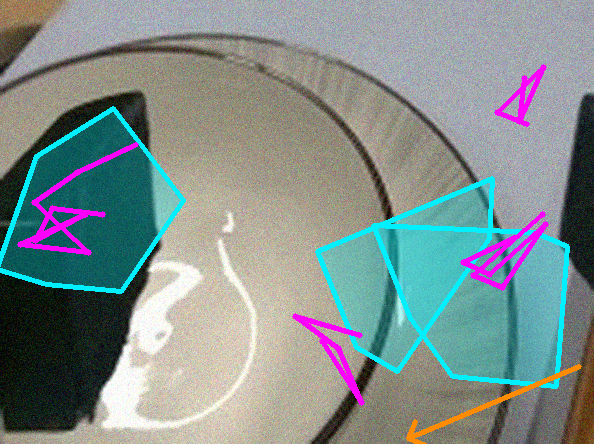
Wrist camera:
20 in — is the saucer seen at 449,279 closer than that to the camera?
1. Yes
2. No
1
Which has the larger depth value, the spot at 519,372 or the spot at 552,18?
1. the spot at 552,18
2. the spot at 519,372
1
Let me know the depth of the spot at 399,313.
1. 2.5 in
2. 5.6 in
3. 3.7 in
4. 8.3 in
4
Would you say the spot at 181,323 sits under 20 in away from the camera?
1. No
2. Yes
2
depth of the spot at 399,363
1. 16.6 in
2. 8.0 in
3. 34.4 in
2
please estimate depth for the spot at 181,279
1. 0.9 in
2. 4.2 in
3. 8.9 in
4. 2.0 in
3
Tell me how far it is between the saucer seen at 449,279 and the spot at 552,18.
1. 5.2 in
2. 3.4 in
1
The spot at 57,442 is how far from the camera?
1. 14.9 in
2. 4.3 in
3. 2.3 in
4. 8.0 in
4
